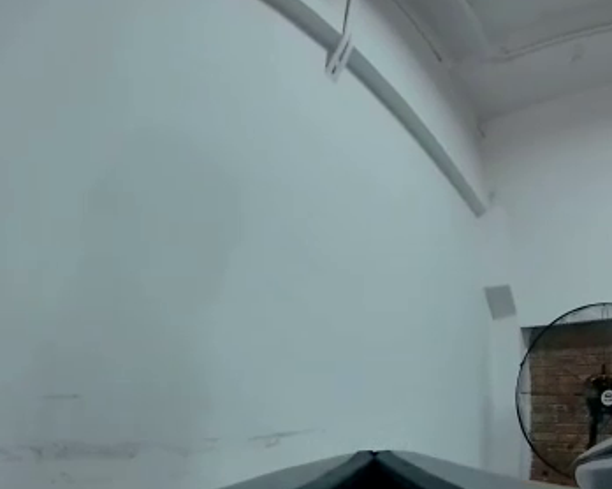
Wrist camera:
**In this picture, how far from the camera is pixel (488, 266) in inches? No need to be exact. Number only.**
51

**In this picture, how far from the camera is pixel (231, 398) in inches? No need to be exact. Number only.**
15

**In this picture, how far from the camera is pixel (410, 115) in inches? No need to be exact. Number only.**
41

**In this picture, how far from the camera is pixel (139, 204) in inches? No need to be exact. Number only.**
16

**In this picture, how far from the camera is pixel (547, 146) in inches? No need to be exact. Number only.**
54

**In this picture, how far from the camera is pixel (458, 113) in inches? No need to be exact. Number only.**
60

